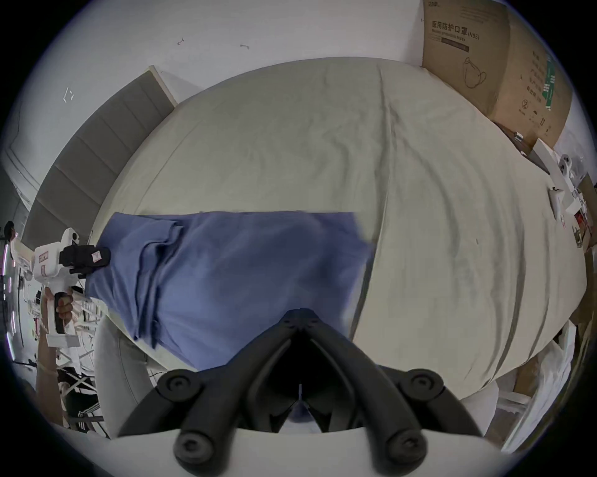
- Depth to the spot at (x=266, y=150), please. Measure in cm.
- Approximately 25.2 cm
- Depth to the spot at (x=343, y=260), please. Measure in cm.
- Approximately 15.6 cm
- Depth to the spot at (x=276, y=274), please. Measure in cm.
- Approximately 15.4 cm
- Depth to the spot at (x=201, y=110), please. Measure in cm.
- Approximately 45.8 cm
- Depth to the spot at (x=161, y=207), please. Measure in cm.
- Approximately 25.9 cm
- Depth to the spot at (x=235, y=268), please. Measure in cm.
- Approximately 16.1 cm
